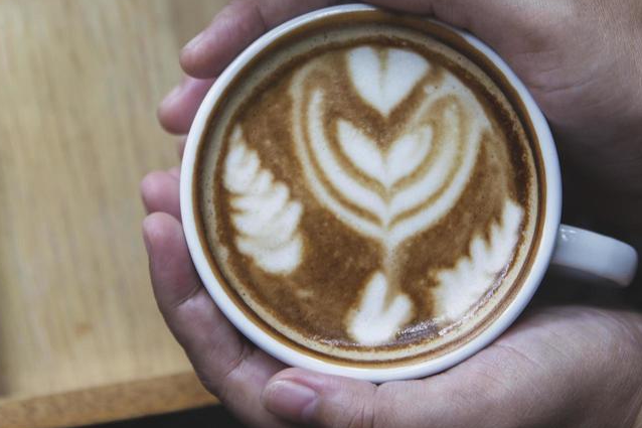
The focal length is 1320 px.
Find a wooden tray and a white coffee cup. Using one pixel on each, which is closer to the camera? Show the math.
Wooden tray: pixel (58, 97), depth ≈ 41.9 cm
White coffee cup: pixel (540, 261), depth ≈ 36.2 cm
Comparison: 36.2 < 41.9
Closer: white coffee cup
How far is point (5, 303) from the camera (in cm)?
41.8
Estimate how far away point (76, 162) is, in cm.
42.0
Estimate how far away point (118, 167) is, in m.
0.42
